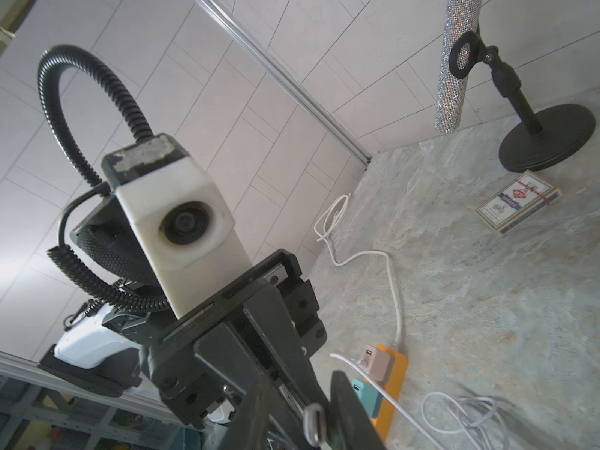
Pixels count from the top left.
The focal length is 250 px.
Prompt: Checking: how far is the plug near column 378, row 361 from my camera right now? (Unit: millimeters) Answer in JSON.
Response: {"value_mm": 389}

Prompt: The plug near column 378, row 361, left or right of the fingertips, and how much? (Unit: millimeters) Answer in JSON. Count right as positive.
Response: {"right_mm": 121}

